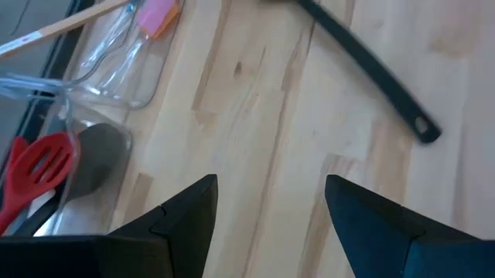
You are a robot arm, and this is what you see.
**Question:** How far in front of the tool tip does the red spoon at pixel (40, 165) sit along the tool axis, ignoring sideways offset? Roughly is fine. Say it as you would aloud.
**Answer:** Sixteen centimetres.

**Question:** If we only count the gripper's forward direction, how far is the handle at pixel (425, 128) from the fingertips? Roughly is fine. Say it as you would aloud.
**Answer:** Fifteen centimetres.

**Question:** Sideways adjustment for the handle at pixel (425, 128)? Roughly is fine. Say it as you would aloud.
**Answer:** Right: seventeen centimetres.

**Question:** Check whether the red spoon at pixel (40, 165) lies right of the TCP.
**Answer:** No.

